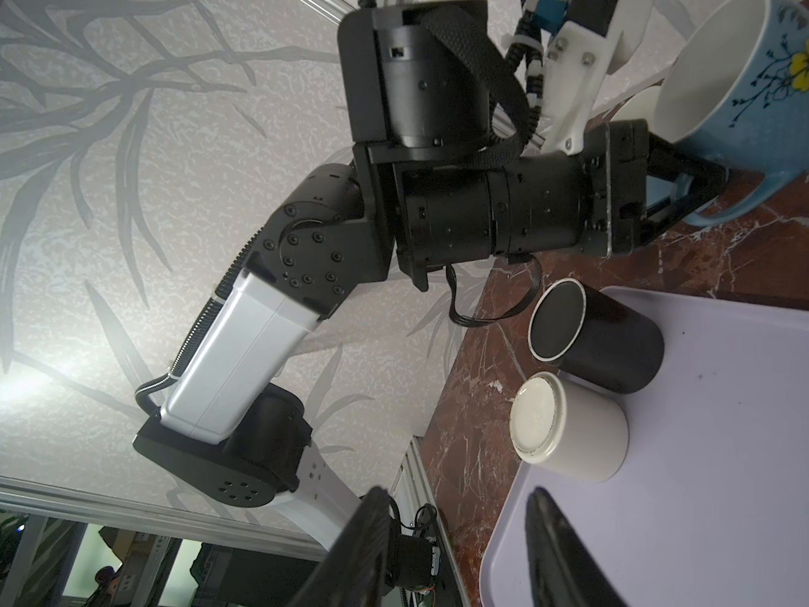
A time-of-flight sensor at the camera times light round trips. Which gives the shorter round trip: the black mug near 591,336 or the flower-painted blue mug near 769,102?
the flower-painted blue mug
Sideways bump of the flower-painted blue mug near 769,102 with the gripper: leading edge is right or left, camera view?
right
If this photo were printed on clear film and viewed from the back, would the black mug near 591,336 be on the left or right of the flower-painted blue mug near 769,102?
right
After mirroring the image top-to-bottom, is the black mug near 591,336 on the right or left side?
right
